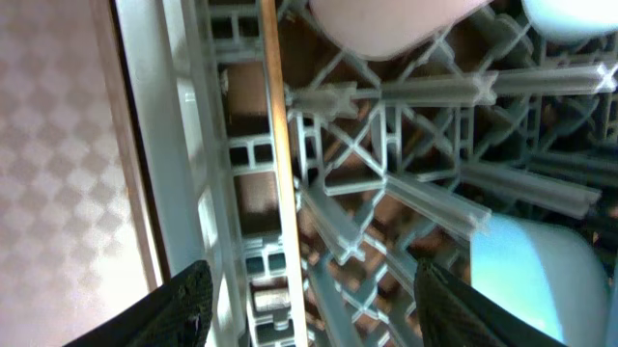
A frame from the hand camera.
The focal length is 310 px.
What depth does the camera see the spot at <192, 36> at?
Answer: 11.1 cm
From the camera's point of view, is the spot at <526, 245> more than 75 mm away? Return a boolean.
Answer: True
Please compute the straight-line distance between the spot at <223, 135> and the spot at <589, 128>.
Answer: 23.4 cm
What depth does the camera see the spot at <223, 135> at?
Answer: 16.5 cm
